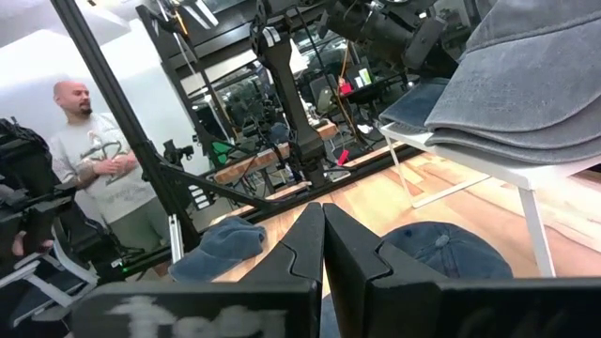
Q: quick q: the spot at [434, 111] farther from cam than the spot at [590, 124]? True or false?
A: true
Q: Where along the depth axis is the spot at [414, 103], counting from the camera?
A: approx. 394 millimeters
Q: Checking: how far is the spot at [515, 298] from the spot at [536, 207]?
A: approx. 236 millimeters
Q: What's the depth to the spot at [489, 250]?
A: approx. 309 millimeters
Q: nearer the camera? the spot at [515, 298] or the spot at [536, 207]
A: the spot at [515, 298]
Q: Depth to the spot at [378, 250], please.
A: approx. 71 millimeters
